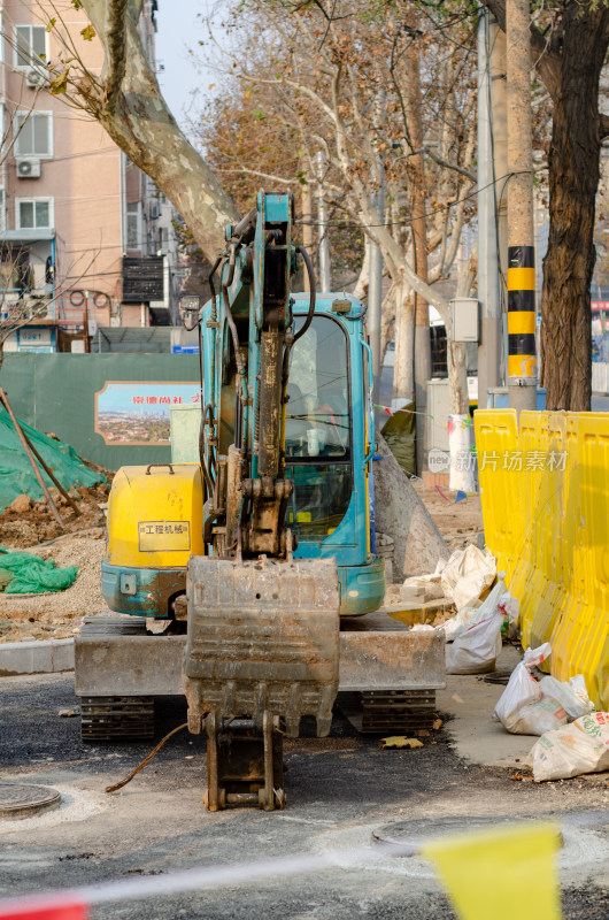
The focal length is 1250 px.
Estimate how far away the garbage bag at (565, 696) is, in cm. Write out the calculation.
Edges: (549, 675), (570, 721)
Real size ≈ 29.6 cm
Size in the image = √((570 - 549)² + (721 - 675)²) = 51 px
Depth = focal length × real size / size in the image = 1250 × 29.6 / 51 = 725.5 cm
